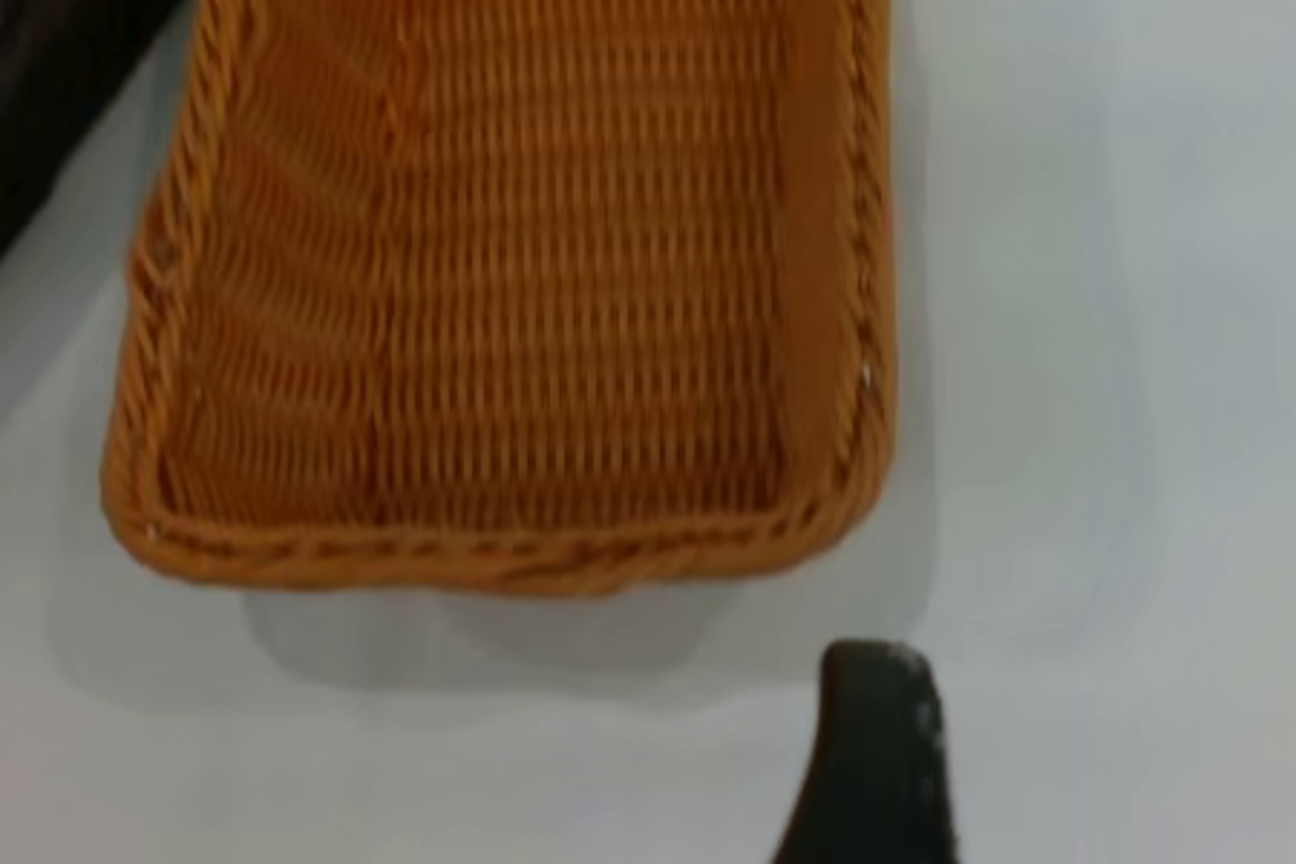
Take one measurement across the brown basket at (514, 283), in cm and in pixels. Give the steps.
True span: about 18.7 cm
Edge pixels: (186, 101), (885, 119)
Span in the image = sqrt((885 - 186)^2 + (119 - 101)^2) = 699 px
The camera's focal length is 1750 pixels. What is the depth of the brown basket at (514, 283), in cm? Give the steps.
Distance from the camera = focal length * true span / span in the image = 1750 * 18.7 / 699 = 46.8 cm
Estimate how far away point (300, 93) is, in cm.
50.5
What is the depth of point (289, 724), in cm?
47.2
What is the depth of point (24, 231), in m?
0.56
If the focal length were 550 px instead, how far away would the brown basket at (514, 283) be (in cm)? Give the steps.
Distance from the camera = focal length * true span / span in the image = 550 * 18.7 / 699 = 14.7 cm
